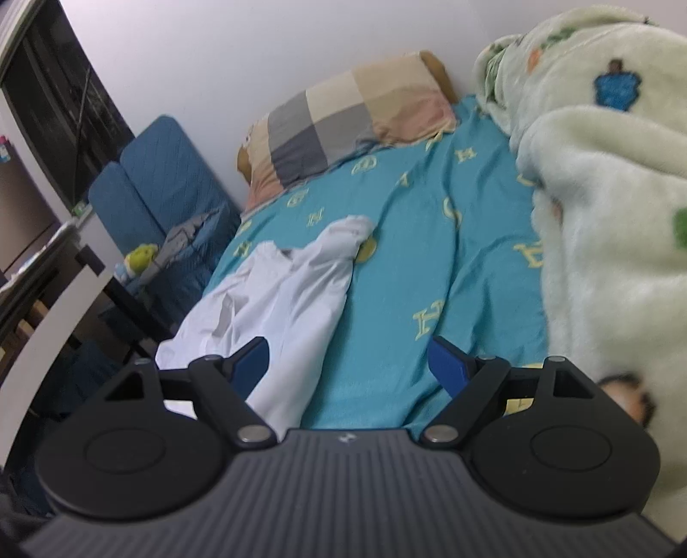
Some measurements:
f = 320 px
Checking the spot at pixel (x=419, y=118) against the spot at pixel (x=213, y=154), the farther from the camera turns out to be the spot at pixel (x=213, y=154).
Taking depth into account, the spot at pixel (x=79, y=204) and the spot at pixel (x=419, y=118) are 193.1 cm apart.
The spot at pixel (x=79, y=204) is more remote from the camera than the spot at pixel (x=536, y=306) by 111.1 cm.
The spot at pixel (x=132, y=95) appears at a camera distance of 105.7 cm.
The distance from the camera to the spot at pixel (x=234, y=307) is 48.1 cm.
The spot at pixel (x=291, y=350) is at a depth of 34.4 cm.
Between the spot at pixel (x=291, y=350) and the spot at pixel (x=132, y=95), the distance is 147.1 cm.
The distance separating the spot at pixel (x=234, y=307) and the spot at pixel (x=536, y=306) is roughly 42.1 cm.
